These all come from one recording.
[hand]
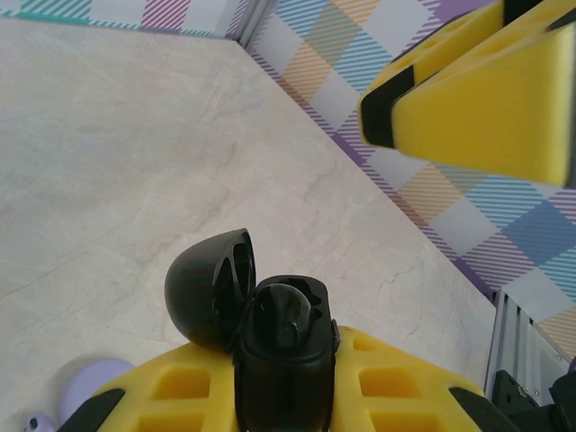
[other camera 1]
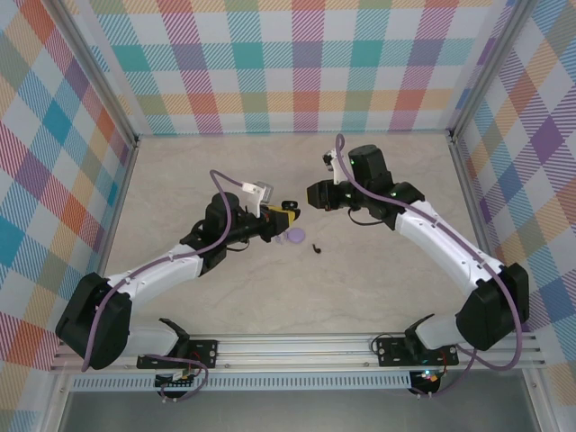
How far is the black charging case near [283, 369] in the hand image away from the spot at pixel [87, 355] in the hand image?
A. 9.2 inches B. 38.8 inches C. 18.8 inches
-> A
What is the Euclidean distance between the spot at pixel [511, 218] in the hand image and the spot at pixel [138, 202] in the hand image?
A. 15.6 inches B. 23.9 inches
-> B
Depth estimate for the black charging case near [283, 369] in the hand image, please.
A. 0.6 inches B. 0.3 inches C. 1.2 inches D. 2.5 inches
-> D
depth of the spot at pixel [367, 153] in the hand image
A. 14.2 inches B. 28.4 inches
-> B
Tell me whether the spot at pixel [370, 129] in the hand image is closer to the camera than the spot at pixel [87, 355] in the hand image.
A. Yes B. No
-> A
